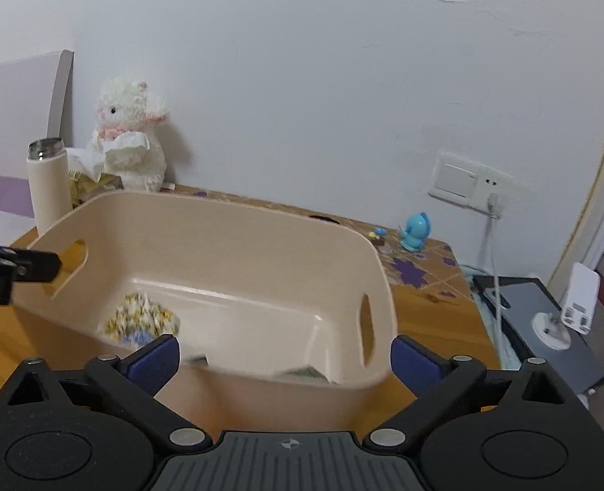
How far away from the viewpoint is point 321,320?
381mm

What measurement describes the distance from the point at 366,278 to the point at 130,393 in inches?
10.72

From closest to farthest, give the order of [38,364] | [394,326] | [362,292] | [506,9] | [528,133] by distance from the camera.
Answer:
[38,364]
[394,326]
[362,292]
[506,9]
[528,133]

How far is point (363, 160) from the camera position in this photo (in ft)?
1.990

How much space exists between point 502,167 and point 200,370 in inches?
25.30

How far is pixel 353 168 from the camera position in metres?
0.616

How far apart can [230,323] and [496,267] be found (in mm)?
613

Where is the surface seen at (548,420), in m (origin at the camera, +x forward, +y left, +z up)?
(0.051, -0.054, -0.037)

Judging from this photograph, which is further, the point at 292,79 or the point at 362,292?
the point at 292,79

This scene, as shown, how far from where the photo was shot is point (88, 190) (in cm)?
44.9

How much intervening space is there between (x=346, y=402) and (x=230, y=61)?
1.874ft

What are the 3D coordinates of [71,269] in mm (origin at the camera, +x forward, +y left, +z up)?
(380, 309, -29)

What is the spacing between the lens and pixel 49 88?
50.7 cm

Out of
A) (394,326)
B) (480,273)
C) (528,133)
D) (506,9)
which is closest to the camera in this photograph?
(394,326)

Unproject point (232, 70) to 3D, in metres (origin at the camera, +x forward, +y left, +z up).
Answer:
(0.546, 0.122, 0.317)

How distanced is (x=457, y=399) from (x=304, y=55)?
1.914 feet

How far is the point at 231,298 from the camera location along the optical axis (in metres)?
0.389

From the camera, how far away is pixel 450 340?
0.399 metres

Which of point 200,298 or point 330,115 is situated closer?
point 200,298

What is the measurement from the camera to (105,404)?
0.224 feet

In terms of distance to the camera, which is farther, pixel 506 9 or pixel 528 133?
pixel 528 133

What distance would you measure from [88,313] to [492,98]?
0.703 metres

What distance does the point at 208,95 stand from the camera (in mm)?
572
